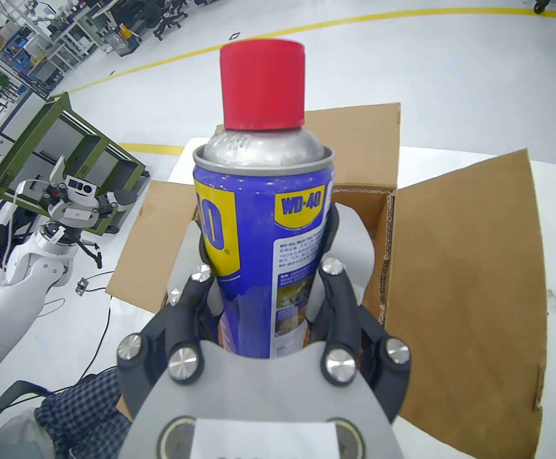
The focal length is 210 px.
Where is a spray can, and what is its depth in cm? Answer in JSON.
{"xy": [263, 177], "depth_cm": 7.3}
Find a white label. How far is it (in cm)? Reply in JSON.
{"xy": [217, 439], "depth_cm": 4.3}
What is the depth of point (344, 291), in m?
0.076
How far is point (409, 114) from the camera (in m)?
1.186
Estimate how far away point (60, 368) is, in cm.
129.8
